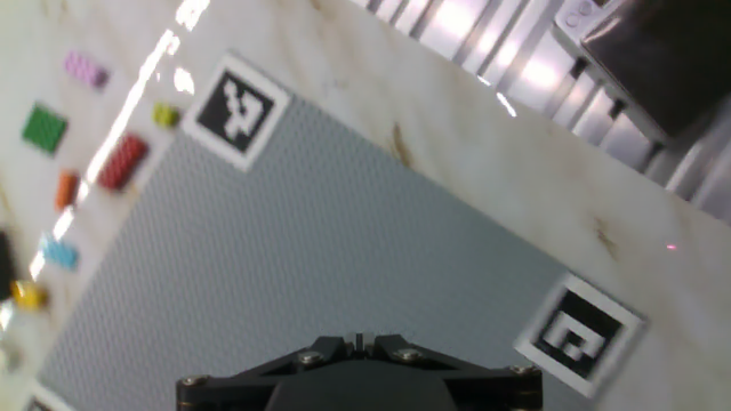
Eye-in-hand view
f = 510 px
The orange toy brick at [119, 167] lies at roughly forty-two centimetres from the camera.
